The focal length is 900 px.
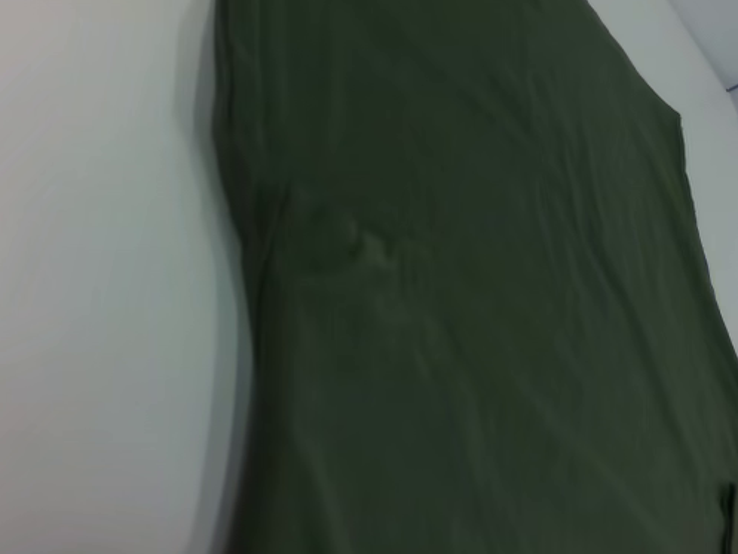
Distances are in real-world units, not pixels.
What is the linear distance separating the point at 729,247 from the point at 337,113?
0.587 metres

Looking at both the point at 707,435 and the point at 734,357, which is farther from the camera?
the point at 734,357

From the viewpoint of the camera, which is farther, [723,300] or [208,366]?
[723,300]

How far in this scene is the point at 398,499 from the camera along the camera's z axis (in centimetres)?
27.0

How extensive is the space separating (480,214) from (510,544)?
0.488ft

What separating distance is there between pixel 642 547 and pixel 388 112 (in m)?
0.220

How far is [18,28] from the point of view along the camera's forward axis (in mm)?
223

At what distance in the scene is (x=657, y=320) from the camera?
552 mm

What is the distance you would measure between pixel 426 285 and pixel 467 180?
0.288ft

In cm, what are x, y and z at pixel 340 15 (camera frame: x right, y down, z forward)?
(-1.1, -10.5, 36.5)

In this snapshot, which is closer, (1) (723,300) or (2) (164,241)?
(2) (164,241)

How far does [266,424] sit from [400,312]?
0.274 ft

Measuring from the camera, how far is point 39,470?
0.596ft

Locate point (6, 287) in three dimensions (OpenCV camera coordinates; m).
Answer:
(-0.077, 0.002, 0.192)

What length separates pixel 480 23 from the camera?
0.499m

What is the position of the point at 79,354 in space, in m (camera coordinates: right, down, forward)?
(-0.065, 0.017, 0.200)

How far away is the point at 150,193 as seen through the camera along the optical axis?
0.239 m

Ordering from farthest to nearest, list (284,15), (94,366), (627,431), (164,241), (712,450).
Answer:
(712,450) → (627,431) → (284,15) → (164,241) → (94,366)

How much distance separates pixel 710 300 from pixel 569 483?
0.335 metres

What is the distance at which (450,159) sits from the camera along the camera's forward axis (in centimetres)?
40.0

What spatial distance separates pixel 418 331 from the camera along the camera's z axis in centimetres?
31.4

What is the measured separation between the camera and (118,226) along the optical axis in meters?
0.225

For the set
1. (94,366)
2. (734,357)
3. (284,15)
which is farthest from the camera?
(734,357)
